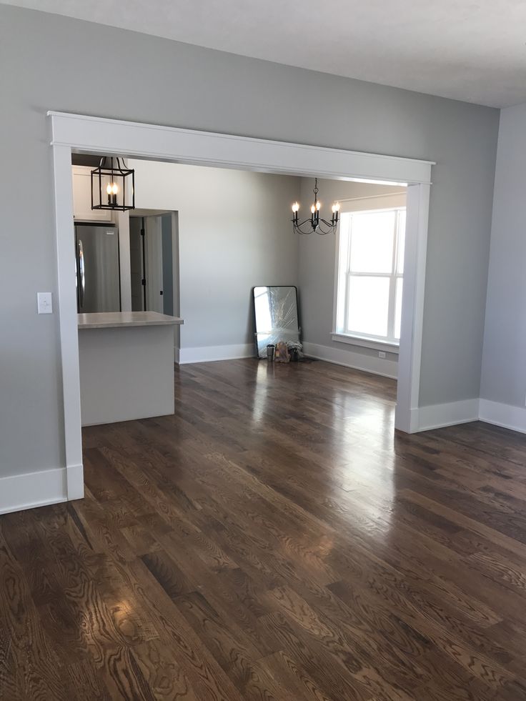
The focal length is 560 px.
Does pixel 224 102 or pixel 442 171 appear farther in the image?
pixel 442 171

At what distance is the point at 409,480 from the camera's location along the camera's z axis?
147 inches

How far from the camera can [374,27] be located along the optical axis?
310 cm

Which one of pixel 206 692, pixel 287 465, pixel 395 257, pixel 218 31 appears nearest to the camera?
pixel 206 692

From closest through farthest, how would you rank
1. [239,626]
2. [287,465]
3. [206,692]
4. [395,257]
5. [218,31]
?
[206,692] < [239,626] < [218,31] < [287,465] < [395,257]

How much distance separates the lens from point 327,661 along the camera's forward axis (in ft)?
6.73

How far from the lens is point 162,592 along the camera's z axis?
2.46m

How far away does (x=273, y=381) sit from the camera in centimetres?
659

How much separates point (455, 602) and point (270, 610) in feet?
2.63

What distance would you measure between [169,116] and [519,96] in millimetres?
2777

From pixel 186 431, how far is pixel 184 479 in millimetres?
1035

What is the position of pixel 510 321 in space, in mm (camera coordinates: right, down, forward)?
(2118, -245, 4832)

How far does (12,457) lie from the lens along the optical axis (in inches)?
127

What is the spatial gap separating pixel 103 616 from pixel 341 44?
3.28 m

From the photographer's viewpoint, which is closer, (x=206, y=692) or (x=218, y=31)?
(x=206, y=692)

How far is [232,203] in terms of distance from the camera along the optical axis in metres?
7.71

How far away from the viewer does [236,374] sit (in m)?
6.96

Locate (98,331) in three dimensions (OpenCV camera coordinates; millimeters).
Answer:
(-1371, -155, 4703)

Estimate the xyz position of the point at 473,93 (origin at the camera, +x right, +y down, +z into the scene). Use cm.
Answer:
(161, -196, 432)

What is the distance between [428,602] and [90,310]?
18.6ft

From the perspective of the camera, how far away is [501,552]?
285 cm

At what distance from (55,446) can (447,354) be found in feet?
10.6

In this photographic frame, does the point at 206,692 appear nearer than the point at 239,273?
Yes
